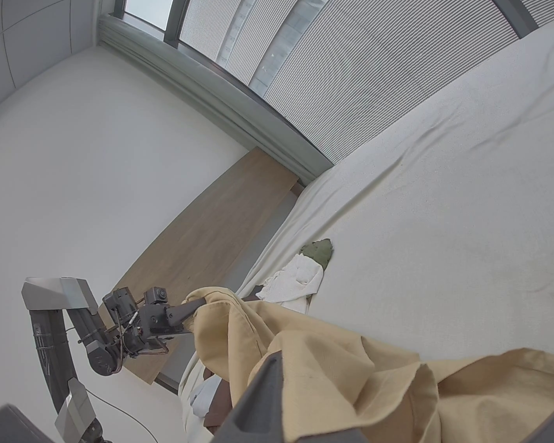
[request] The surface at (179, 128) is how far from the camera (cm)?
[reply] It's 130.7 centimetres away.
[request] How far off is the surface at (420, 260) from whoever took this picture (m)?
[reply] It's 0.242 metres away.
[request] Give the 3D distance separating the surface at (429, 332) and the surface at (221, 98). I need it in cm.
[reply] Around 149.8 centimetres, point to point.
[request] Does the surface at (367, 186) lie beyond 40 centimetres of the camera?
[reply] Yes.
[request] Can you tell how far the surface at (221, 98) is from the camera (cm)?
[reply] I'd estimate 121.5 centimetres.
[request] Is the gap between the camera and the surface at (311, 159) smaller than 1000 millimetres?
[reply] No.
